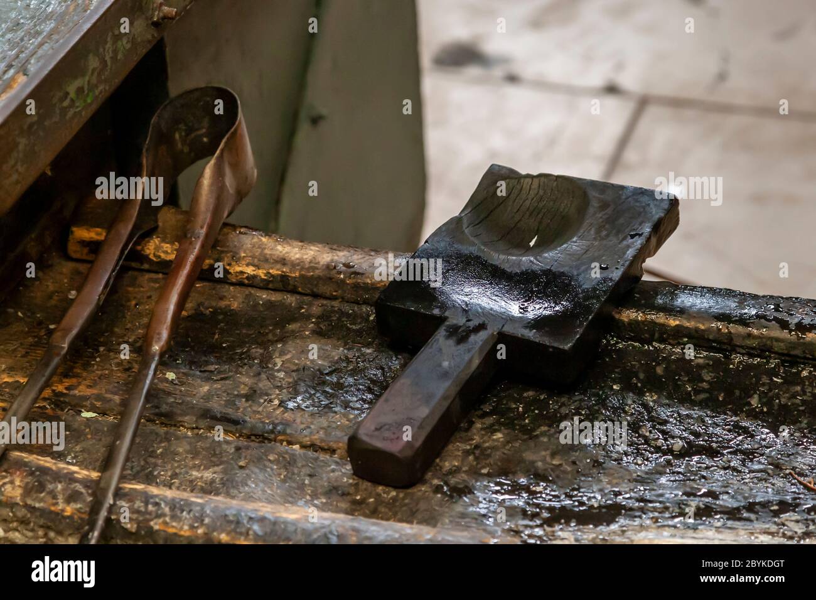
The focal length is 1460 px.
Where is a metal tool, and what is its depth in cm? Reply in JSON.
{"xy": [209, 211], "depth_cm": 85.7}
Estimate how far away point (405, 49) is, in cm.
126.5
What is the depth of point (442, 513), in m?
0.758
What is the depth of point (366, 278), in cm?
85.9
